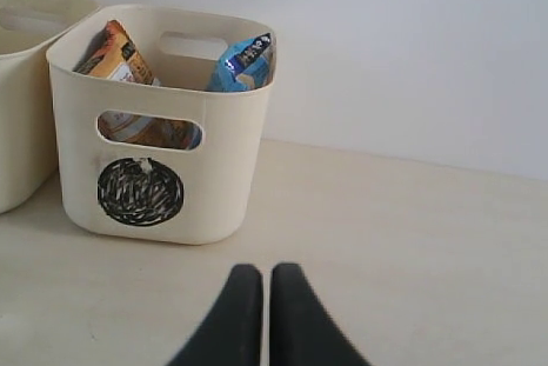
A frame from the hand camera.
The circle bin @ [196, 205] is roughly 157 mm across.
